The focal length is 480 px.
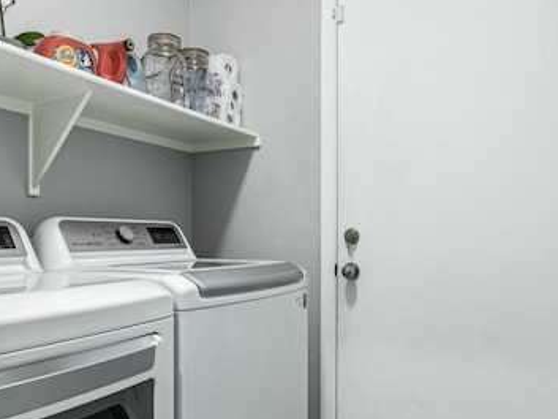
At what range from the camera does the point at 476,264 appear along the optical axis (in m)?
1.68

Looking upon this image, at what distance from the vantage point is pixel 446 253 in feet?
5.65

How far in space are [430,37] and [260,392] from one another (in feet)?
4.43

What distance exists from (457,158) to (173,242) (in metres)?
1.09

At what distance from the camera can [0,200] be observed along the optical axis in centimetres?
147

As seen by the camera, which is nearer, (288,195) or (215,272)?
(215,272)

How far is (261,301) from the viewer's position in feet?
4.24

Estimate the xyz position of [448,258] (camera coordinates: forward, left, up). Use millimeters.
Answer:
(1718, -587, -175)

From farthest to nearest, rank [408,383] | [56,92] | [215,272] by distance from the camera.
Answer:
[408,383]
[56,92]
[215,272]

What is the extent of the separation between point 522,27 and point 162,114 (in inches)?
48.7

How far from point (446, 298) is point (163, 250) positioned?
1033 millimetres

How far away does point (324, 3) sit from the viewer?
6.52ft

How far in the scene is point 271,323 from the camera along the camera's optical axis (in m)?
1.34

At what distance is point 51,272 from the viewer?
1289 mm

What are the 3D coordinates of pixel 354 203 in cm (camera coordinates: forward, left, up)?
(190, -29, 2)

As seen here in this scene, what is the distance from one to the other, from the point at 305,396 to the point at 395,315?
1.53ft

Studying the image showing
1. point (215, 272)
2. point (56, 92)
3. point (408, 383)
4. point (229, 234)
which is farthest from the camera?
point (229, 234)

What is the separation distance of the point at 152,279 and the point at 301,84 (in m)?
1.25

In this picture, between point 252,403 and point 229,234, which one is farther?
point 229,234

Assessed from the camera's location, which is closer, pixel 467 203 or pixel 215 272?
pixel 215 272

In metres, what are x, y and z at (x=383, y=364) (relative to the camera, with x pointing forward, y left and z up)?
(1.81, -0.39, -0.58)

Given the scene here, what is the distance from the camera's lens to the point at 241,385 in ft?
3.95

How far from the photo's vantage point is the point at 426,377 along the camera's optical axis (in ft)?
5.68
